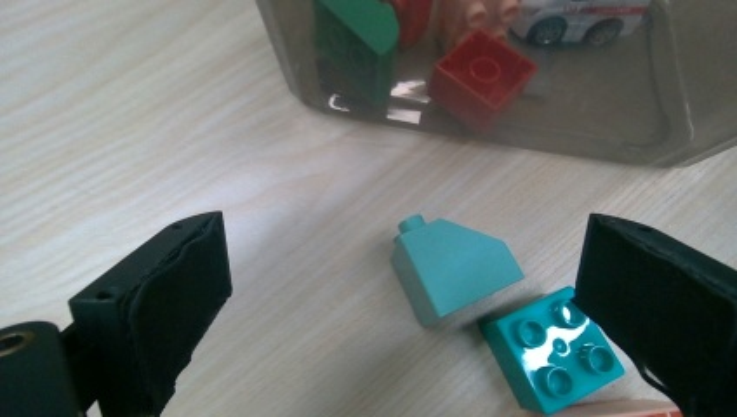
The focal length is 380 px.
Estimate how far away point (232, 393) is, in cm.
13.3
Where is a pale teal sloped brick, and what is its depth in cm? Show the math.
Pixel: (452, 266)
Endpoints: (430, 221), (473, 302)
Size in pixels = √((473 − 430)² + (302 − 221)²) = 92 px
Actual size ≈ 2.9 cm
Distance from the camera = focal length × actual size / size in pixels = 380 × 2.9 / 92 = 12.0 cm
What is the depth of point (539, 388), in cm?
12.0
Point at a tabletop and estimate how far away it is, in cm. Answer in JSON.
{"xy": [174, 131], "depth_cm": 17.3}
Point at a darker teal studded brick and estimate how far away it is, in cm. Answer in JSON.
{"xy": [550, 346], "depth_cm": 12.4}
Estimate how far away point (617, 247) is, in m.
0.08
